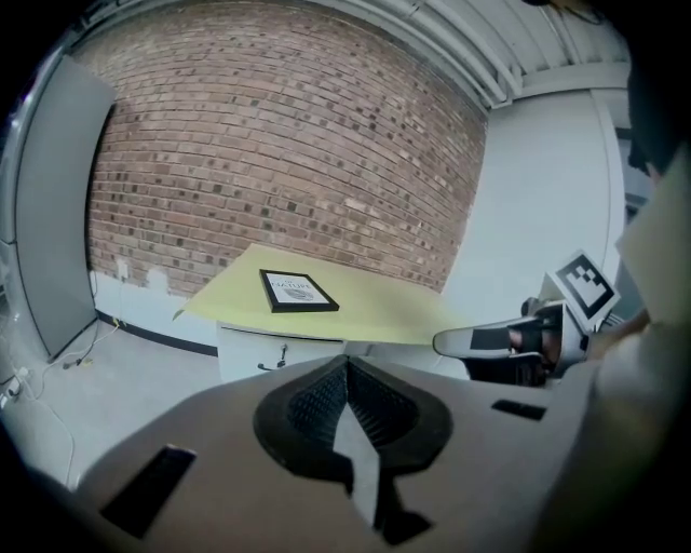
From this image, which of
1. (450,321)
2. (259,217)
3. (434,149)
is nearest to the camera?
(450,321)

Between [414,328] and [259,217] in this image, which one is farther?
[259,217]

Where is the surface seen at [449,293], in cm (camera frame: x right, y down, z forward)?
(89.4, 14.8, 124.5)

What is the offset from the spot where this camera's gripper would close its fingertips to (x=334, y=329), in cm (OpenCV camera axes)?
(-2.7, 5.2, 19.8)

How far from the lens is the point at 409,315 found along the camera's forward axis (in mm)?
496

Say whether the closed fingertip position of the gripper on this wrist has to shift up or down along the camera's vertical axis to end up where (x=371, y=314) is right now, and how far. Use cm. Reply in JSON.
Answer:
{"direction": "down", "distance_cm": 4.9}

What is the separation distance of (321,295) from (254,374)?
277mm

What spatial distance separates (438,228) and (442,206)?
16.0 centimetres

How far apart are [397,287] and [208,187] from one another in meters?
1.08

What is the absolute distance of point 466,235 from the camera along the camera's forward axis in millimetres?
1166

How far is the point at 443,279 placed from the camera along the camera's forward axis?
1.27m

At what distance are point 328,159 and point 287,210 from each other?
33.4 cm

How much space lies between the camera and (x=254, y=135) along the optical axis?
575 millimetres

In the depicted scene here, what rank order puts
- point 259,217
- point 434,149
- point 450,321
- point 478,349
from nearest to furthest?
point 478,349, point 450,321, point 259,217, point 434,149

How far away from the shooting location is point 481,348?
0.385 feet

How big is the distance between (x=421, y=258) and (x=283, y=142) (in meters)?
1.11

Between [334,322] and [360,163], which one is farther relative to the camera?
[360,163]

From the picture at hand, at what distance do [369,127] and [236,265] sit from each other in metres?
0.95

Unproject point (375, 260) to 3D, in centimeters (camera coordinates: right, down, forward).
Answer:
(19.2, -9.3, 100.3)

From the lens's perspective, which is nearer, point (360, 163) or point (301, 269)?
point (301, 269)

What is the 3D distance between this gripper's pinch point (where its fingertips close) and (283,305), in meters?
0.23

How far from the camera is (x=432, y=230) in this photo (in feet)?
3.51

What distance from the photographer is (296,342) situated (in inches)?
14.44

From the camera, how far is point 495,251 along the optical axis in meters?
0.95

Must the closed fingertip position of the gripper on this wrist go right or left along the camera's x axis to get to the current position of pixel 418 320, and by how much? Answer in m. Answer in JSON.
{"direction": "right", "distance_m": 0.228}

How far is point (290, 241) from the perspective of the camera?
0.81 meters

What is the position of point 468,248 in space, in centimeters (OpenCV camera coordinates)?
(101.7, -22.1, 115.0)
